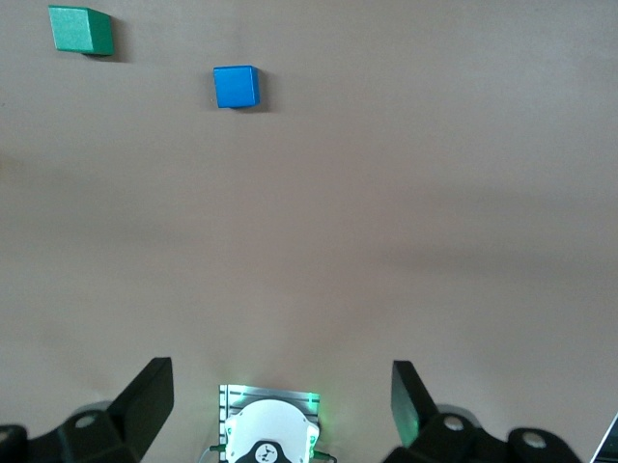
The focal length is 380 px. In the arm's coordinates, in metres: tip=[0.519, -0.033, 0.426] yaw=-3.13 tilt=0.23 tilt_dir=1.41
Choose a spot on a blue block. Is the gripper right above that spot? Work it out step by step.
Blue block: pixel (237, 86)
Going straight down, the gripper lands at: (312, 176)
Offset right in the picture ≈ -0.095 m
Offset up in the picture ≈ 0.129 m
Picture right, in the arm's axes = (cos(yaw), sin(yaw)) = (cos(-3.13), sin(-3.13)) = (-1.000, -0.012)
Picture up, in the arm's axes = (-sin(yaw), cos(yaw)) = (0.012, -1.000)
Move = offset right * picture right + offset up * picture up = -0.095 * (-1.000, -0.012) + 0.129 * (0.012, -1.000) = (0.097, -0.128) m
Goal = tip + move = (0.519, -0.033) + (0.097, -0.128) = (0.616, -0.161) m
Distance to move = sqrt(0.097^2 + (-0.128)^2) = 0.161 m
Lined up (within 0.02 m)? 0.161 >= 0.02, so no
